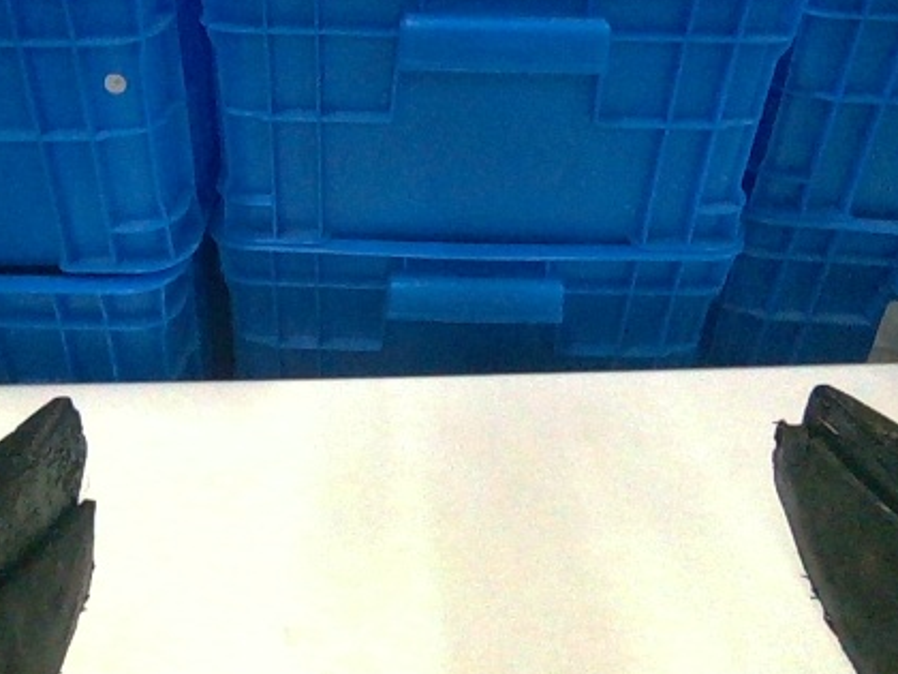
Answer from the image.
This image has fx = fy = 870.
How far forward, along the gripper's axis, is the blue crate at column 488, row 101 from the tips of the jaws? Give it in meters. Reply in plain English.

Along the tool axis, the blue crate at column 488, row 101 sits beyond the tool tip by 0.343 m.

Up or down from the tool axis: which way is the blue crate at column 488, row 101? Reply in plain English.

To aim directly at the blue crate at column 488, row 101, the end effector must shift, in its own frame, down.

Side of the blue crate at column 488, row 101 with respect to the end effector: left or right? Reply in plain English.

The side of the gripper that the blue crate at column 488, row 101 is on is the right.

